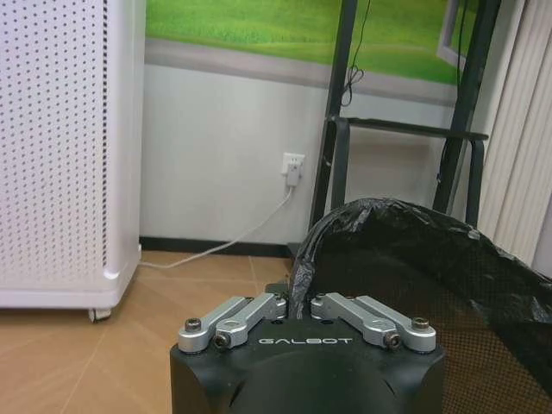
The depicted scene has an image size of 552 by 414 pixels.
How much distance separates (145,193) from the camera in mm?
1274

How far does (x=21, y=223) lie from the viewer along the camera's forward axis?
735mm

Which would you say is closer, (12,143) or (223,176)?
(12,143)

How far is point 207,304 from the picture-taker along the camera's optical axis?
1.003 meters

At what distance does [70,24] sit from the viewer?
0.661 metres

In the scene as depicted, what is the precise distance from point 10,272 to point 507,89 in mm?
1644

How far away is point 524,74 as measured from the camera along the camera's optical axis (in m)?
1.246

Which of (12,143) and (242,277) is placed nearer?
(12,143)

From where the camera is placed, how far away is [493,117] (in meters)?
1.273

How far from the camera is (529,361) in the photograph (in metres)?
0.236

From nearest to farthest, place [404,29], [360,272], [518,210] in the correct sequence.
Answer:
[360,272]
[404,29]
[518,210]

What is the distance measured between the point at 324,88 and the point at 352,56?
0.155 metres

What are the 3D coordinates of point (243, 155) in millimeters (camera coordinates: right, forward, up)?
(-130, 1298, 215)

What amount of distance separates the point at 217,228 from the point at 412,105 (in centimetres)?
92.6

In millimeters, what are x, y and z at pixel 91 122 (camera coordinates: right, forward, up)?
(-391, 710, 189)

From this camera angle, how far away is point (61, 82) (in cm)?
68.2

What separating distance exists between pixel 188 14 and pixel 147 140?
17.82 inches

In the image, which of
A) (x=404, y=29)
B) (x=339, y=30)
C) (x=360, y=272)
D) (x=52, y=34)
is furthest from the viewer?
(x=404, y=29)

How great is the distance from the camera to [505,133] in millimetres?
1288

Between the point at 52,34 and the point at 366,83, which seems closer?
the point at 52,34

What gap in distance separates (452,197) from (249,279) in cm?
89.4

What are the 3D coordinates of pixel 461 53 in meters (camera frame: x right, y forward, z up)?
(0.725, 1.331, 0.629)

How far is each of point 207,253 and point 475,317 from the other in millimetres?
1161
